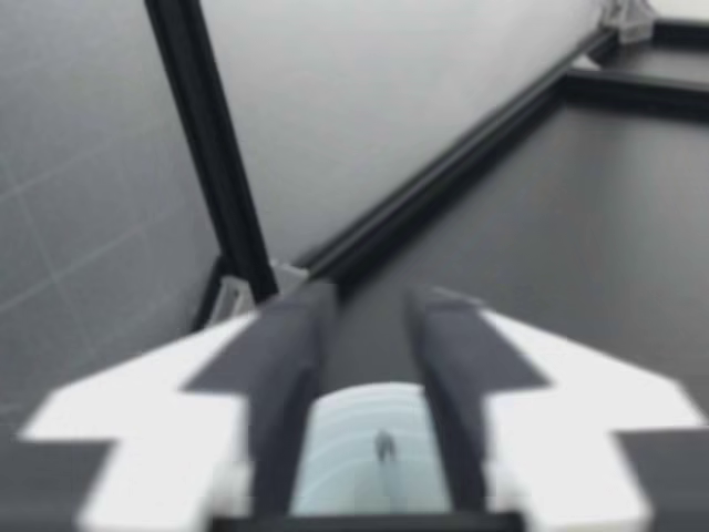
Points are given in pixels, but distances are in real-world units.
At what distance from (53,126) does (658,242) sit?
1.174 feet

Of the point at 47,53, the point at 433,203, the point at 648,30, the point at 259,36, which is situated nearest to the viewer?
the point at 47,53

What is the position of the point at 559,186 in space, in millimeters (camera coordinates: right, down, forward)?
(138, -57, 531)

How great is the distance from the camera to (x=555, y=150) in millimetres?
579

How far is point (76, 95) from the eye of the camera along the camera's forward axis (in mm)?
314

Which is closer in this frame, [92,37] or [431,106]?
[92,37]

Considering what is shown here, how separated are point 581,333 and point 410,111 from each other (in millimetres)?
218

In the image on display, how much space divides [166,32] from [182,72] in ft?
0.063

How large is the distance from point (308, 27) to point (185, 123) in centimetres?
11.3

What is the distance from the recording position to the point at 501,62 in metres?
0.615

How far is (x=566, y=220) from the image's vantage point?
492mm

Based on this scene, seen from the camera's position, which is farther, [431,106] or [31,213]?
[431,106]

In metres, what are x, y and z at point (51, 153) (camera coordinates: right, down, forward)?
(-0.144, -0.048, 0.312)

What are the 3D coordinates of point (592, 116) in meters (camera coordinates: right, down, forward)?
(0.189, -0.128, 0.620)

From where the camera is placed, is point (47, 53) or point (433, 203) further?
point (433, 203)

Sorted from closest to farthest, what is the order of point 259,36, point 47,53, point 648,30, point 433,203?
point 47,53 → point 259,36 → point 433,203 → point 648,30

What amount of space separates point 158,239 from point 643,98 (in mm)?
460

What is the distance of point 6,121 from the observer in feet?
0.960

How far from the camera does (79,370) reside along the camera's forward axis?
35.5 centimetres

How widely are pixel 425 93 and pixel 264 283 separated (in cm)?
21.1

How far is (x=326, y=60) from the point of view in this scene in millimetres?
436

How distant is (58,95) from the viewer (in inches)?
12.11

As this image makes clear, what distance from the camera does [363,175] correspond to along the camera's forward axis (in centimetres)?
50.0
